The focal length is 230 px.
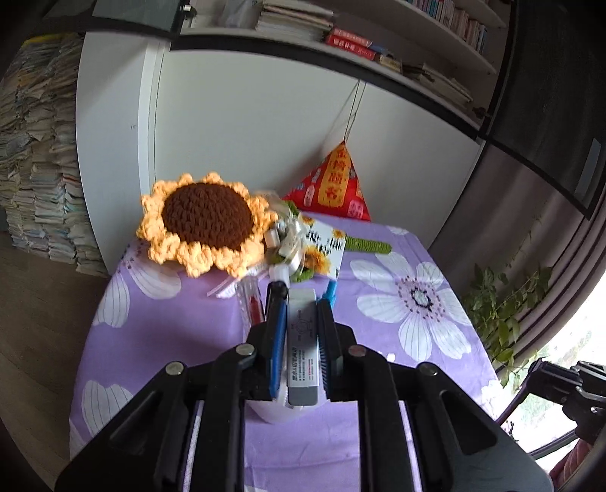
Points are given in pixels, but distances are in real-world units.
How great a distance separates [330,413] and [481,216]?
887 millimetres

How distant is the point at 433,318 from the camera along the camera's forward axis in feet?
1.09

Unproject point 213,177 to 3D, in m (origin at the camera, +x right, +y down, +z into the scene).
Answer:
(-0.158, -0.120, 0.369)

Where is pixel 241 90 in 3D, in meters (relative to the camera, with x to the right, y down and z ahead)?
(-0.151, -0.376, 0.450)

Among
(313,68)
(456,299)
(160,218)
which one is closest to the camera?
(160,218)

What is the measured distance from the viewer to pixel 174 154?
519 millimetres

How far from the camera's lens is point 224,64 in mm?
396

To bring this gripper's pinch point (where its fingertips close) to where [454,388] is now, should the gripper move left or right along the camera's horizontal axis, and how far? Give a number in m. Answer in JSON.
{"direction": "right", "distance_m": 0.049}

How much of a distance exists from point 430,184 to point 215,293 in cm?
76.4

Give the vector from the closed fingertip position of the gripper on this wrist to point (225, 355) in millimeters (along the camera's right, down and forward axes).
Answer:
(-27, 4, -58)

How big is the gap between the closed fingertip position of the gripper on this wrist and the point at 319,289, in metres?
0.19

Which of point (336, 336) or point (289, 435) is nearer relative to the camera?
point (336, 336)

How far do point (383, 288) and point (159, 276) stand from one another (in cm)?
33.2

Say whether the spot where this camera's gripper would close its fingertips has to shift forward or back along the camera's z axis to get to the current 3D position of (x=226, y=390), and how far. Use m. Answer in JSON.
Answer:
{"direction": "back", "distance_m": 0.074}

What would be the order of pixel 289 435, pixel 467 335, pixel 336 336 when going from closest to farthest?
pixel 336 336 → pixel 289 435 → pixel 467 335

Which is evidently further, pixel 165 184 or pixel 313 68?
pixel 313 68

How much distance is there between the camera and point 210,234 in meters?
0.27

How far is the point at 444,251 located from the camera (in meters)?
0.89

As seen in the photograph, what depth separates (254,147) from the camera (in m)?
0.55

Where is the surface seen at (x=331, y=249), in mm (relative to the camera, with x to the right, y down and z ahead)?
(41, 4, 358)

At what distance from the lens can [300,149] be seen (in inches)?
22.88

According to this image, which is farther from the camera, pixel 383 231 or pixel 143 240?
pixel 383 231

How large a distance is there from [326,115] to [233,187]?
1.101 feet

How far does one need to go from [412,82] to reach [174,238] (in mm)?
702

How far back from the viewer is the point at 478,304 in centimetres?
49.0

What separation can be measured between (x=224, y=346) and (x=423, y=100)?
769 millimetres

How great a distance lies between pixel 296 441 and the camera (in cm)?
16.0
